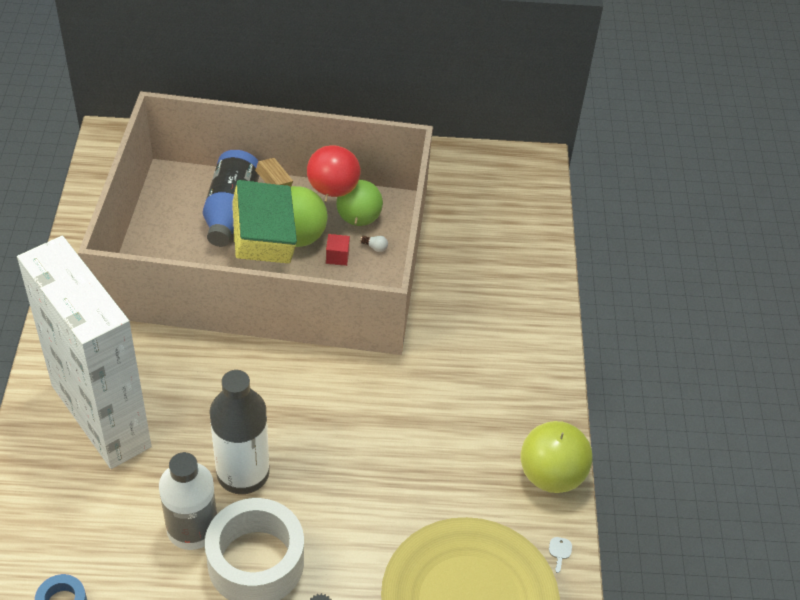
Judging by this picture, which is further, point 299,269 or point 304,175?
point 304,175

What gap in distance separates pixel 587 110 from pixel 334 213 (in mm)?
1471

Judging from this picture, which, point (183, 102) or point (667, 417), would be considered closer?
point (183, 102)

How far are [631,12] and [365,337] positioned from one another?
6.679ft

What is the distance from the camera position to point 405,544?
1.412m

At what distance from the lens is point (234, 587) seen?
1.346 metres

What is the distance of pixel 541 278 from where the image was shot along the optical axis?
5.579 ft

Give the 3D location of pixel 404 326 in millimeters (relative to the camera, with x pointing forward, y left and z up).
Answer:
(1572, -6, -33)

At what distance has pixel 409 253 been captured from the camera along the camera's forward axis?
155.5cm

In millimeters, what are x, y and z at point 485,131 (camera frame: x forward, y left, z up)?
(1860, -125, 247)

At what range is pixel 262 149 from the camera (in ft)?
5.796

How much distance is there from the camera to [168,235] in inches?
67.42

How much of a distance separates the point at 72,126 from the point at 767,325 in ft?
5.334

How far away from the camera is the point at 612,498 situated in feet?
7.781

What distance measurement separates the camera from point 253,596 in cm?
135.5

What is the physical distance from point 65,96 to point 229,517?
1.882 metres

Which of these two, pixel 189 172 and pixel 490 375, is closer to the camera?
pixel 490 375
